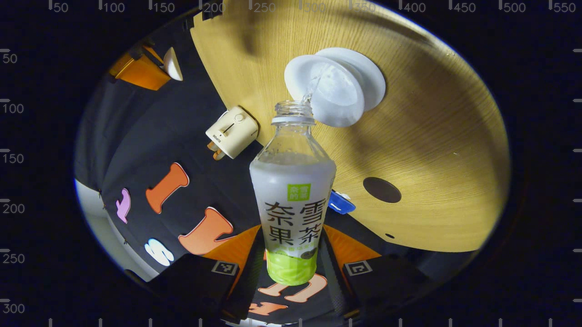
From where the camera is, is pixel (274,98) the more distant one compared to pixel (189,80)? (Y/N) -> N
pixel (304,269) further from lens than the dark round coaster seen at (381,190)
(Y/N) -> N
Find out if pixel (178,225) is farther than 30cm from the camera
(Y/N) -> Y
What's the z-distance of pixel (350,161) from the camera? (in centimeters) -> 29.3
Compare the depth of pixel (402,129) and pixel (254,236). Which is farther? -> pixel (402,129)
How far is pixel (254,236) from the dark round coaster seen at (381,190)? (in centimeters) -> 30.1
